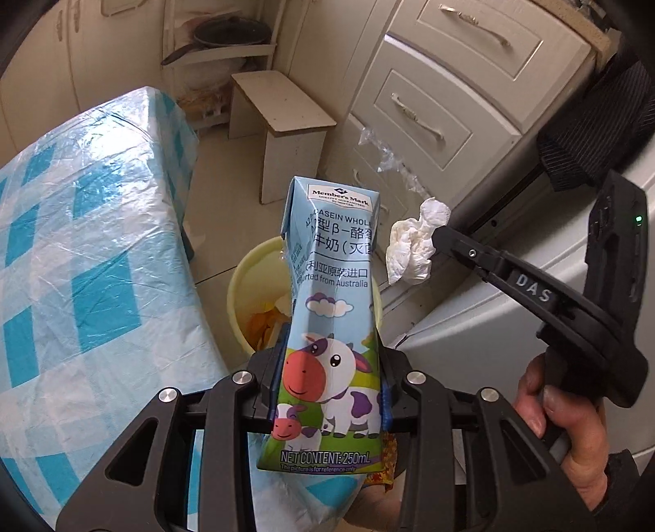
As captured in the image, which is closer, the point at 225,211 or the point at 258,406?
the point at 258,406

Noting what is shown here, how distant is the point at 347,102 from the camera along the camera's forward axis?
1.674 ft

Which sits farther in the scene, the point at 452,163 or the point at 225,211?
the point at 225,211

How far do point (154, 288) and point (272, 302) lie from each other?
0.360 meters

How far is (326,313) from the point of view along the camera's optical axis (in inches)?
3.68

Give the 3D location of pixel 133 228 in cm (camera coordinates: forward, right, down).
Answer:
(13.8, -13.5, -2.6)

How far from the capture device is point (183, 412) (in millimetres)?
63

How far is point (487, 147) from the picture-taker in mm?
305

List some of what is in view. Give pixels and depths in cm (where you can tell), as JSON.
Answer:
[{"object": "blue checked plastic cover", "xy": [90, 253]}, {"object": "blue milk carton", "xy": [332, 294], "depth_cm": 9.8}, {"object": "small white stool", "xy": [286, 127], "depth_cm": 49.1}, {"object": "white appliance", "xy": [511, 327], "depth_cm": 25.2}, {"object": "pale yellow bin", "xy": [241, 278], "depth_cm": 32.7}, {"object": "crumpled white tissue", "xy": [413, 245], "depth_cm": 18.6}]

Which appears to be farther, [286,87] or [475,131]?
[286,87]

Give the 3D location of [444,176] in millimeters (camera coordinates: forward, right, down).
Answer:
(401, 215, -163)

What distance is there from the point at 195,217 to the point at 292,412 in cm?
66.4

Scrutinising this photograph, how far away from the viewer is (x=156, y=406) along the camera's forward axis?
5.8 cm

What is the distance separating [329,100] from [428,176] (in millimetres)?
340

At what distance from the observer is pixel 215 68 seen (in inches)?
22.80

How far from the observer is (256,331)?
47.1cm

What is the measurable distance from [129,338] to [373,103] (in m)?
0.561

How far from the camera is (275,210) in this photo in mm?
695
